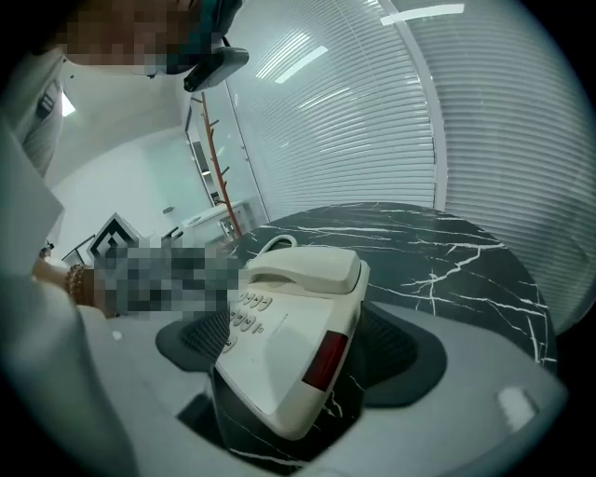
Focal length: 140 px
1. Nearer to camera: the spot at pixel (293, 238), or the spot at pixel (197, 224)?
The spot at pixel (293, 238)
2. distance camera the spot at pixel (382, 186)
In centimetres, please. Roughly is fine.
About 49 cm
3. Is it the spot at pixel (223, 129) or the spot at pixel (309, 115) that's farther from the camera?
The spot at pixel (223, 129)
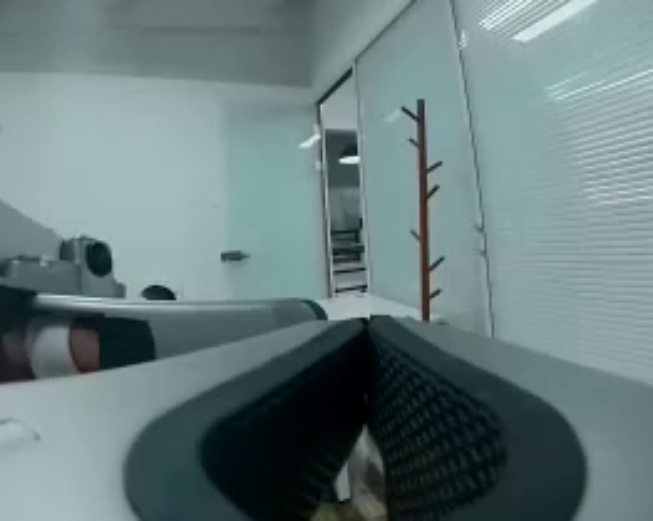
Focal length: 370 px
4. Nearer to camera: the spot at pixel (562, 73), or the spot at pixel (405, 18)?
The spot at pixel (562, 73)
5. distance camera the spot at pixel (465, 90)
In centimetres, please. Roughly is fine.
About 136 cm
6. Is it the spot at pixel (356, 160) or the spot at pixel (445, 50) that's farther from the camera?
The spot at pixel (356, 160)
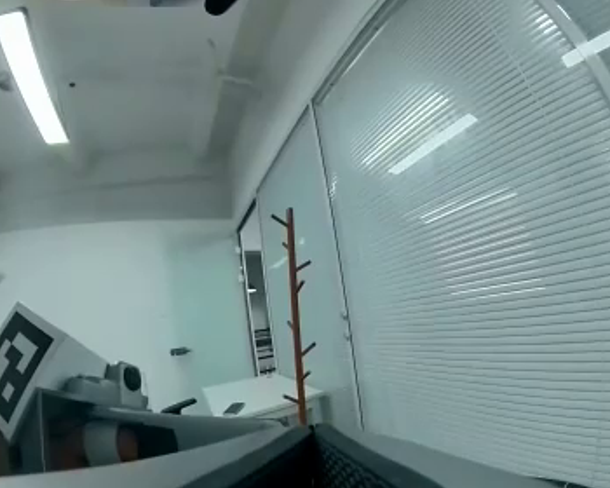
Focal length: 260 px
7. Nearer to camera: the spot at pixel (107, 115), or the spot at pixel (283, 277)?
The spot at pixel (283, 277)
8. distance camera the spot at pixel (501, 267)
In centimetres, please. Roughly is fine.
About 58 cm
9. Is it the spot at pixel (333, 129) or the spot at pixel (373, 370) that's farther from the camera?
The spot at pixel (333, 129)
